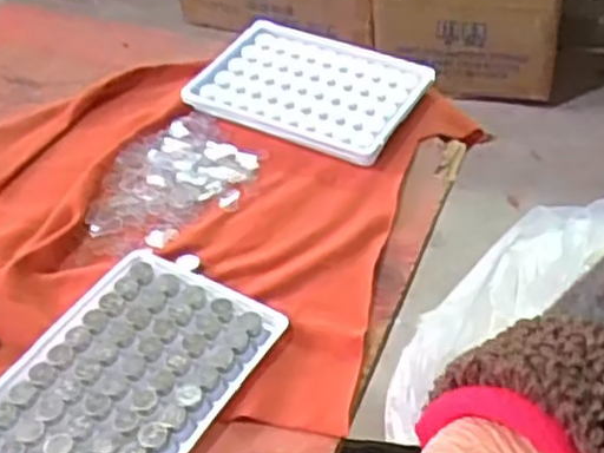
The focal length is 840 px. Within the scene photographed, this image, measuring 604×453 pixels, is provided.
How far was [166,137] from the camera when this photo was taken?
1.643 ft

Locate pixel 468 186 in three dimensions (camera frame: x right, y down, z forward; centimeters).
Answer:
(23.6, -5.6, 118.0)

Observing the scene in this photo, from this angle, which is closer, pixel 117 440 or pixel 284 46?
pixel 117 440

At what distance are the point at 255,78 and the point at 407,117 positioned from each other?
10.2cm

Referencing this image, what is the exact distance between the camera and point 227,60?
21.56 inches

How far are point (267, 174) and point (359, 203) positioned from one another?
58 millimetres

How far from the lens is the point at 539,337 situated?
282 mm

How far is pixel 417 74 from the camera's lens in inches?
20.31

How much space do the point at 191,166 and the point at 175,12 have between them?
1.358 meters

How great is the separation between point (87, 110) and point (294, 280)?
0.200m

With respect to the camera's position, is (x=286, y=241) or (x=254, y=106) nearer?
(x=286, y=241)

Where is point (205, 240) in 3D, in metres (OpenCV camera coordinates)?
(-0.050, 0.007, 0.438)

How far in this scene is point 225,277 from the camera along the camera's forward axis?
0.418 metres

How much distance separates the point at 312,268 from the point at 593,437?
0.657 feet

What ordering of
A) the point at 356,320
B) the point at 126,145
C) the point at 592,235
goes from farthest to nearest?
the point at 592,235 > the point at 126,145 > the point at 356,320

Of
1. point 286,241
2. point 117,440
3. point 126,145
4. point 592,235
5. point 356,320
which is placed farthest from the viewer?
point 592,235

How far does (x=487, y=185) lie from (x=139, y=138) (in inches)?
31.18

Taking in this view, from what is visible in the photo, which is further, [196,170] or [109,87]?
[109,87]

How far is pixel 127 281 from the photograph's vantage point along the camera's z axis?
41.1 cm

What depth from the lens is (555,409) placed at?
0.253 m

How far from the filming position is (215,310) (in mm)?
395

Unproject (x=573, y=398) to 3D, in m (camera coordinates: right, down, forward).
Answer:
(0.082, 0.052, 0.252)

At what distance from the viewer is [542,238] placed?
2.660 ft
